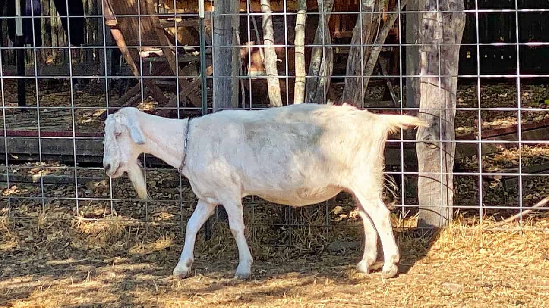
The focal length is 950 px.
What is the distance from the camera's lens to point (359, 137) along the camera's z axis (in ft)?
19.7

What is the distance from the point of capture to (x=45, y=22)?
13.9 meters

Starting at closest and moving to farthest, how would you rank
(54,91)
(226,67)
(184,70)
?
(226,67), (184,70), (54,91)

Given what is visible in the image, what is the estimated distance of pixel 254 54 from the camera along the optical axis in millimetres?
7863

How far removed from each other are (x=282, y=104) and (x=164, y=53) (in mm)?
1849

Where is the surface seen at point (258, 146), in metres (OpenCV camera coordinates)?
(-0.10, -0.05, 6.11)

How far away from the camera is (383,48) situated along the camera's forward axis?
9.71m

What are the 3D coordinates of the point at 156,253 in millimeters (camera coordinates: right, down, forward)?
(-867, 733, 6928)

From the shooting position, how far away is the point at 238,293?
5773mm

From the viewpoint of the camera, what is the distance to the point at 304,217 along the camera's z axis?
23.5 ft

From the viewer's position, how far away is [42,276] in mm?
6416

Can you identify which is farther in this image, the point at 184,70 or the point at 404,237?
the point at 184,70

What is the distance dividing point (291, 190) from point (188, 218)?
5.52 ft

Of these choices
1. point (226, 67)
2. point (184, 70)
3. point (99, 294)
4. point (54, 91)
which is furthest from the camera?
point (54, 91)

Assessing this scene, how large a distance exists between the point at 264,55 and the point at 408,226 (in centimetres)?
170

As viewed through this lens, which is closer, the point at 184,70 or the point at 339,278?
the point at 339,278

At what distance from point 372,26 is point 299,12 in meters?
0.58

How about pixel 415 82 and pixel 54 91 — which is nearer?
pixel 415 82

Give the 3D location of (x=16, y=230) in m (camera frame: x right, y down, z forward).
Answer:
(-2.06, 0.61, 7.51)

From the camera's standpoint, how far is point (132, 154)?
6.36m

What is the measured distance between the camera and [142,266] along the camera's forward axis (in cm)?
661

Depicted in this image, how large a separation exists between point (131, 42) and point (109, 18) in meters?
0.41

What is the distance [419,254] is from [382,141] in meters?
1.05
